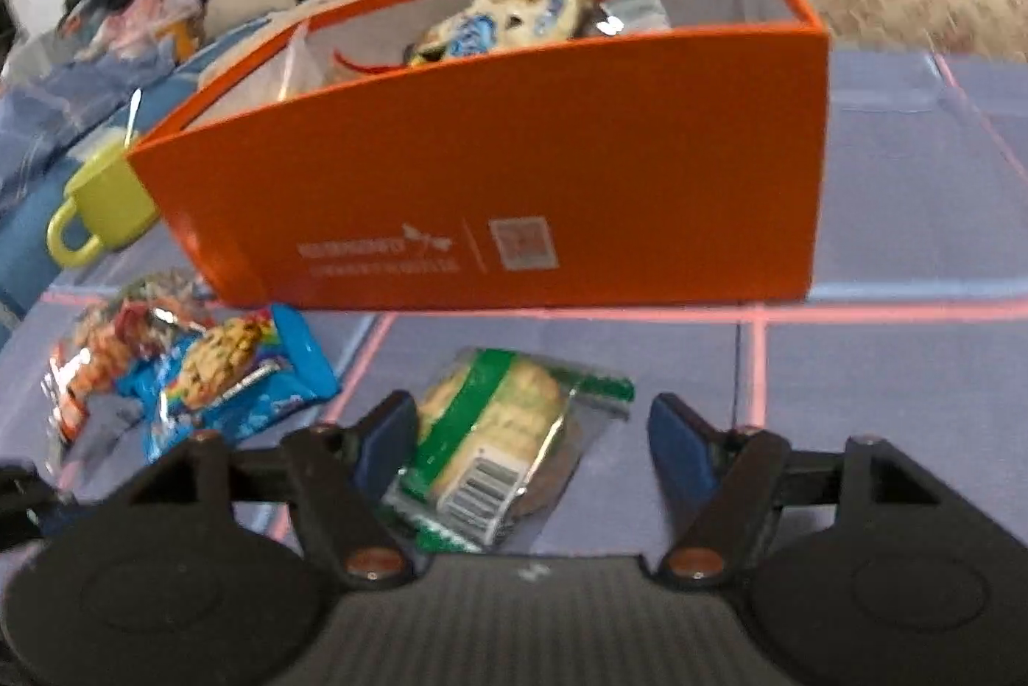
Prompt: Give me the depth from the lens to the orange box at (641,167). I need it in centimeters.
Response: 15.7

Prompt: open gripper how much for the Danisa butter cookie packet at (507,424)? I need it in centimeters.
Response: 4.4

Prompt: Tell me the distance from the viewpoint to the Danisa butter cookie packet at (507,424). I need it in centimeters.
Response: 13.0

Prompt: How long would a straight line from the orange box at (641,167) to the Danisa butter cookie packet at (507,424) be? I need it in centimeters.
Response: 8.2

